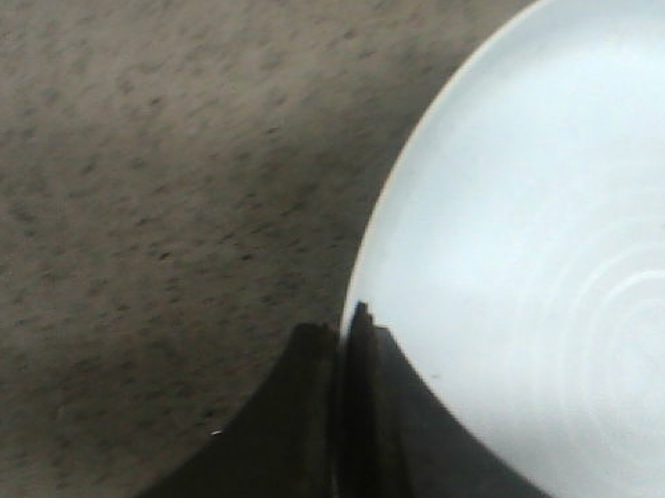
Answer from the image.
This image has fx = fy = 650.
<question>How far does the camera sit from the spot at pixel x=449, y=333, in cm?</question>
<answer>15.6 centimeters</answer>
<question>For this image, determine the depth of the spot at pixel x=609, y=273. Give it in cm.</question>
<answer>16.8 centimeters</answer>
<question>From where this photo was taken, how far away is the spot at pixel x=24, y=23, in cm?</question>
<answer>20.3 centimeters</answer>
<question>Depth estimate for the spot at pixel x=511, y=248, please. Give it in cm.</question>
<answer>16.1 centimeters</answer>
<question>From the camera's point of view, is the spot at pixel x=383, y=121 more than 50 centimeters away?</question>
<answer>no</answer>
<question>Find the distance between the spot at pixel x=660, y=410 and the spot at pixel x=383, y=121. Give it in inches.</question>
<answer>4.9 inches</answer>
